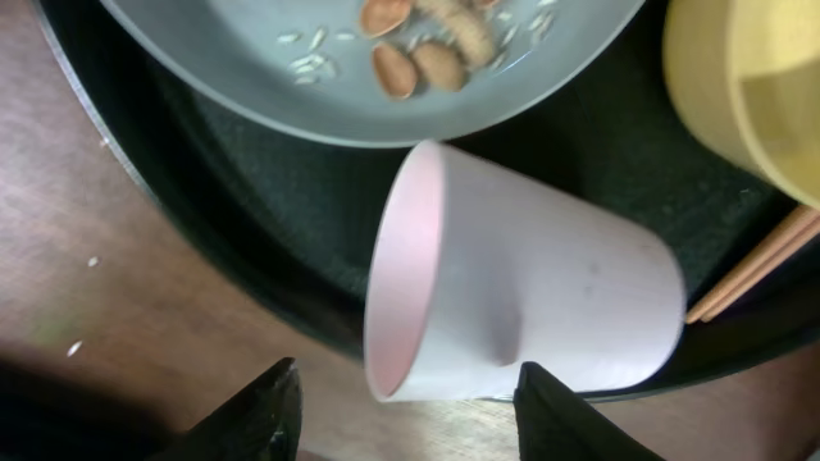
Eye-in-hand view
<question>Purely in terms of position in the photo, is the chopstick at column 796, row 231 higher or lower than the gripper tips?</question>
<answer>Higher.</answer>
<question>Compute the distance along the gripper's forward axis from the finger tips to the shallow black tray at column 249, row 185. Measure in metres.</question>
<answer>0.077 m.</answer>
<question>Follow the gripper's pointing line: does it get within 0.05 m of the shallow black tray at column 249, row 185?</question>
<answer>No.</answer>
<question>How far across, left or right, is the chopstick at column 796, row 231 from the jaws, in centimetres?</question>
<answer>15.6 cm to the right.</answer>
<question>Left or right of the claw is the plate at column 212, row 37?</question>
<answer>Left.</answer>
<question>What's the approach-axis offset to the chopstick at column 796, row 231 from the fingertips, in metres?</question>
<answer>0.079 m.</answer>
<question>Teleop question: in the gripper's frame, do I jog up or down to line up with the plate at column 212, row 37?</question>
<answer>Up.</answer>
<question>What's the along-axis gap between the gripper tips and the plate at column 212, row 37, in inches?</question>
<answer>2.9 in.</answer>
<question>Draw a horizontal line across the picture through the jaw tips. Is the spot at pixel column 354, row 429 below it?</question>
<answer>Yes.</answer>
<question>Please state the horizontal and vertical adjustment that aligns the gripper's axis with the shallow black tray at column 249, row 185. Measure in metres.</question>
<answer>0.060 m to the left, then 0.021 m up.</answer>
